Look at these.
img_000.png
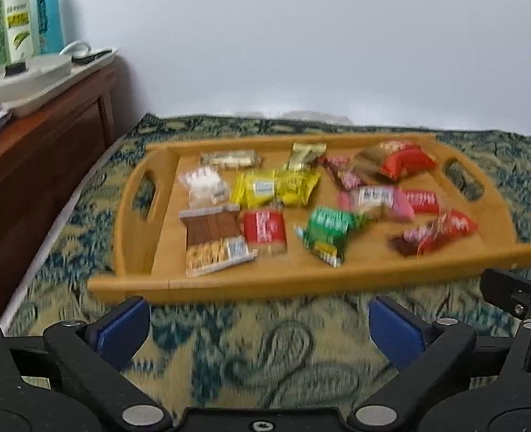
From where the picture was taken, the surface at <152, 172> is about 41 cm away.
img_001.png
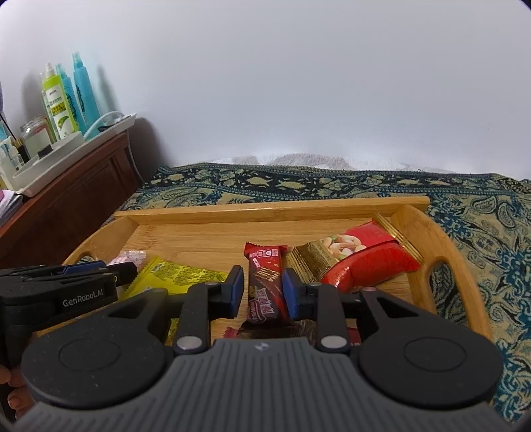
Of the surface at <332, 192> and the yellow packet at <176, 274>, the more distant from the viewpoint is the surface at <332, 192>.
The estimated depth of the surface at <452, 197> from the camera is 24 cm.
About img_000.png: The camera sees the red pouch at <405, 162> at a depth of 41 cm.
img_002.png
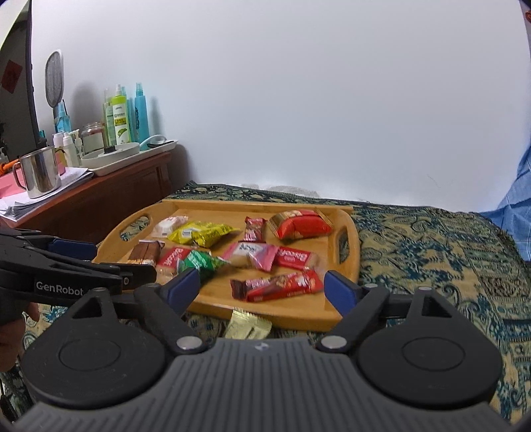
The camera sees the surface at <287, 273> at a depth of 29 cm.
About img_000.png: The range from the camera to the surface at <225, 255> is 31 cm.
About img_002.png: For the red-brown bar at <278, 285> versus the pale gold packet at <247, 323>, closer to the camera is the pale gold packet.
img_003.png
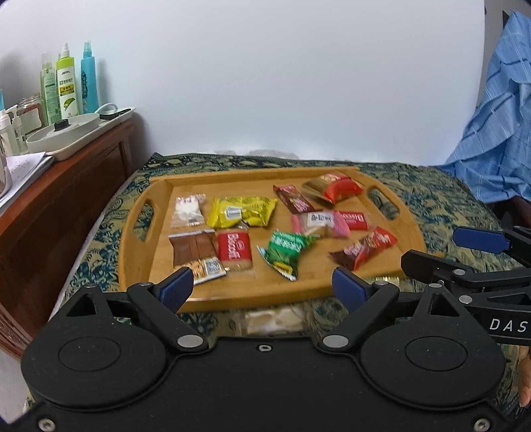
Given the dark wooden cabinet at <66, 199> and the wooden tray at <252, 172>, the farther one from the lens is the wooden tray.
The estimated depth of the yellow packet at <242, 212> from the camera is 29 cm.
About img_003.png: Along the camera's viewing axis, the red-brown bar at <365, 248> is 26 cm out.
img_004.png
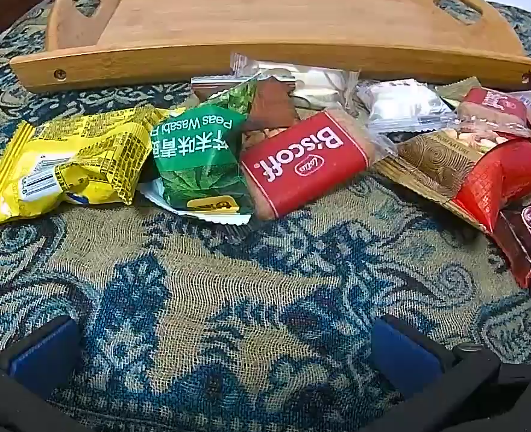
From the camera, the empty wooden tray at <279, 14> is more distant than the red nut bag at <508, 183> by 17 cm.
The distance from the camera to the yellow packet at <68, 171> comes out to 16 cm.
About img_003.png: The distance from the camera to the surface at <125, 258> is 22 cm.
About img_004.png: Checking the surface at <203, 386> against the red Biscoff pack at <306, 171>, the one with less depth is the surface at <203, 386>.
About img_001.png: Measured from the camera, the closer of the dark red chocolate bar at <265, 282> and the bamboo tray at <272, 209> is the dark red chocolate bar.
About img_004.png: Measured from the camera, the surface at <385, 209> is 19 cm away.
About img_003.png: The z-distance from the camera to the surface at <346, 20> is 44 cm.
